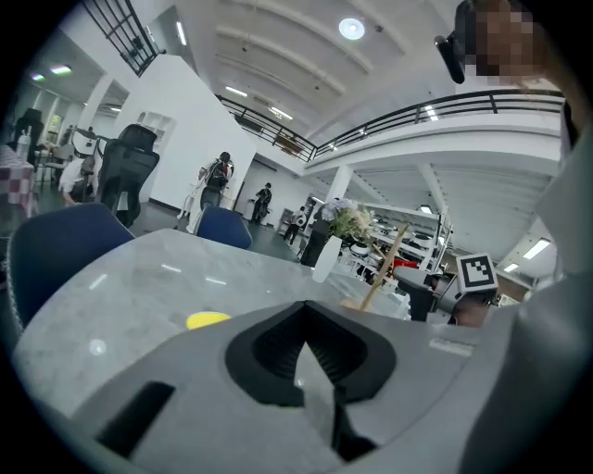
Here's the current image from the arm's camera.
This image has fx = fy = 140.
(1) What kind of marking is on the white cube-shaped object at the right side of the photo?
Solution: It has a black-and-white square fiducial marker, similar to a simple QR code.
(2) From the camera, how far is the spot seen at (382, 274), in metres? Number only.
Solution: 0.42
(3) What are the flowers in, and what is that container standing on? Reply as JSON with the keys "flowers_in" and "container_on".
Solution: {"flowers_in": "white vase", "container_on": "table"}
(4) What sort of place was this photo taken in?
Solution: It was taken in a large, bright indoor hall with a high ceiling and a railed upper level.
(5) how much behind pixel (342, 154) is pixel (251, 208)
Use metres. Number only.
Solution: 2.33
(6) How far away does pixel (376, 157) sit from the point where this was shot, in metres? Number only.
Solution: 2.03
